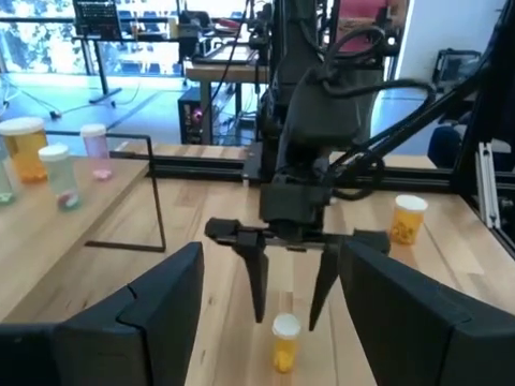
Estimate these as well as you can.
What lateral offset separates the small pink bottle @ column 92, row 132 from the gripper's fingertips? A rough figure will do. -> 17cm left.
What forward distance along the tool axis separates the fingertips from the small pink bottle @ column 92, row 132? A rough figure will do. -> ~28cm.
